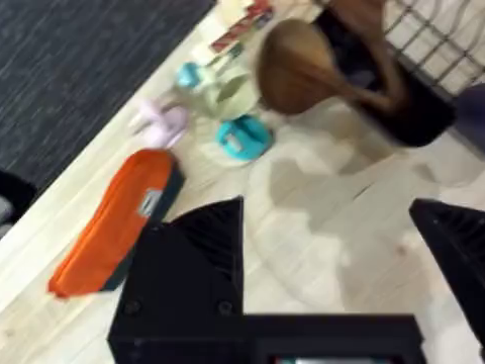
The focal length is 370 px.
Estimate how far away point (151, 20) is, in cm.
156.9
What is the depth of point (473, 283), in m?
0.143
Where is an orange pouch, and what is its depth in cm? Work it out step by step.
Location: (148, 181)
Opposite edges: (75, 296), (167, 152)
Size in the image = √((167 − 75)² + (296 − 152)²) = 171 px
True size ≈ 23.2 cm
Depth = focal length × true size ÷ size in the image = 370 × 23.2 ÷ 171 = 50.2 cm
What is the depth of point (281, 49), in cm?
27.3
